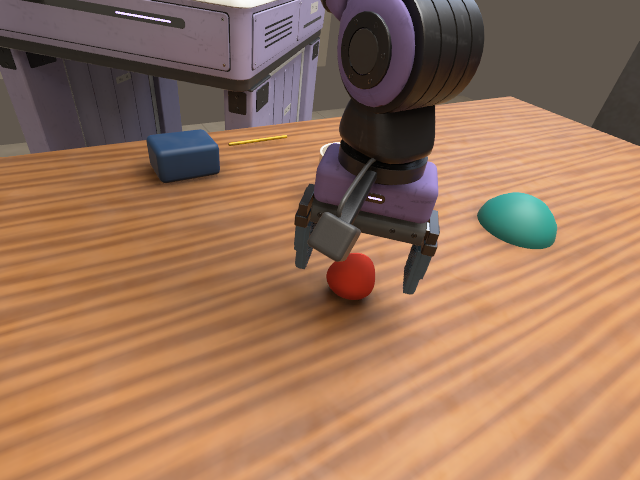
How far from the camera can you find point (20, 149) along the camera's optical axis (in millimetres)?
2024

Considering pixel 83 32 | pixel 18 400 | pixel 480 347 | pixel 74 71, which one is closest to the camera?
pixel 18 400

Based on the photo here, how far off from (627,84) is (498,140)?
64.79 inches

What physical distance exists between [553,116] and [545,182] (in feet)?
1.514

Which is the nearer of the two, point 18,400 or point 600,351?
point 18,400

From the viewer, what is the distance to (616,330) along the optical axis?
1.374ft

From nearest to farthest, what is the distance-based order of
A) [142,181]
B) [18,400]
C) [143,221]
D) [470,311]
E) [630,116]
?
[18,400] < [470,311] < [143,221] < [142,181] < [630,116]

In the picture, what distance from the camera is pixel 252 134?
71.5 centimetres

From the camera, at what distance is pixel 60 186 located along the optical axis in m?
0.512

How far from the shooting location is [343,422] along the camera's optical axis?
0.303m

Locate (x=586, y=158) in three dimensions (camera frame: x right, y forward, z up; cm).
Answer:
(56.4, 81.7, 17.2)

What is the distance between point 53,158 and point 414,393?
1.914ft

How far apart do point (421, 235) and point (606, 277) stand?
0.340m

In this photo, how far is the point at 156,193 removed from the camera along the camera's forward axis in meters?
0.525

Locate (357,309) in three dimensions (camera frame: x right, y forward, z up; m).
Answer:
(0.039, 0.399, -0.072)

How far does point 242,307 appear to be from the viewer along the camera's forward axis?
38.3cm

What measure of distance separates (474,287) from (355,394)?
0.684 feet

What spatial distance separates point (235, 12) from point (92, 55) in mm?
309

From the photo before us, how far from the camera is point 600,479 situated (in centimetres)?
29.1

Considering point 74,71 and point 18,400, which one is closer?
point 18,400

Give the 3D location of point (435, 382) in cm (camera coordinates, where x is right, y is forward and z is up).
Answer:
(10.2, 34.1, -12.6)

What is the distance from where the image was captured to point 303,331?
14.51 inches

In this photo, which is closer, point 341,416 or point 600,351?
point 341,416
